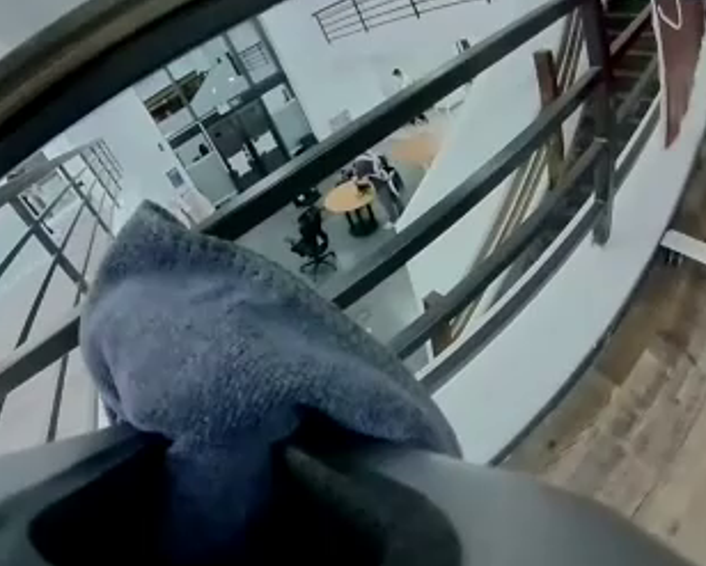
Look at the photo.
Seen from the camera, the surface at (175, 115) lies at a depth of 681 cm.
A string stretched from the surface at (427, 292) to the surface at (312, 30) would measure 759 cm.
In camera coordinates, the surface at (189, 85) has a depth of 676 cm.
